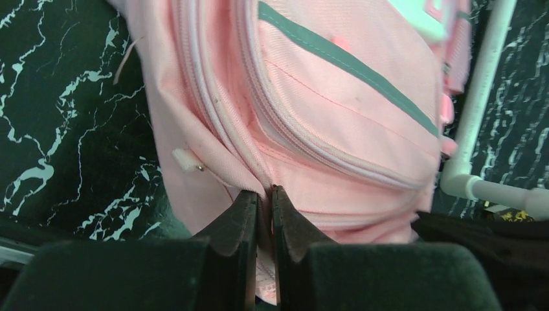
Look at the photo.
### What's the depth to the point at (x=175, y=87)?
Close to 12.7 cm.

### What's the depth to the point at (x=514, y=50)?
Close to 44.8 cm.

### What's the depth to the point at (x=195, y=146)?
Close to 12.6 cm.

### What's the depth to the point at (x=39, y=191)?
Close to 25.1 cm.

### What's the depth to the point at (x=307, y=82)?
Close to 16.1 cm.

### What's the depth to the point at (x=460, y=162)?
Close to 39.3 cm.

